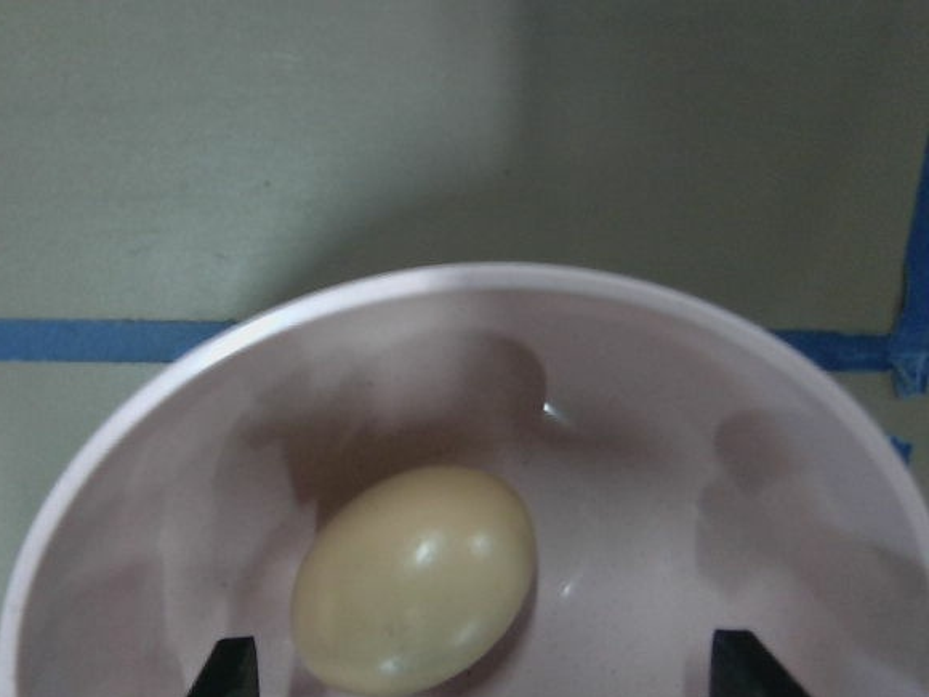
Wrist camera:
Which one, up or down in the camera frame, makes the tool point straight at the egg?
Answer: Up
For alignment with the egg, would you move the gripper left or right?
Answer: Left
